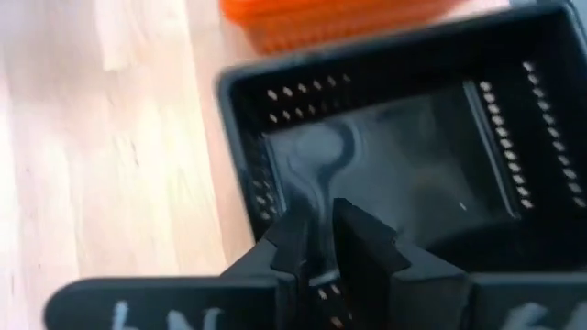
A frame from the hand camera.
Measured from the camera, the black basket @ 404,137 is 32.2 centimetres away.
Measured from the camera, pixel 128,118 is 30.8 centimetres away.
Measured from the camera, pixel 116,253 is 28.9 centimetres away.
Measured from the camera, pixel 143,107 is 31.0 centimetres away.
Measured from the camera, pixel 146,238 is 29.3 centimetres away.
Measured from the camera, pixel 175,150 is 30.7 centimetres away.
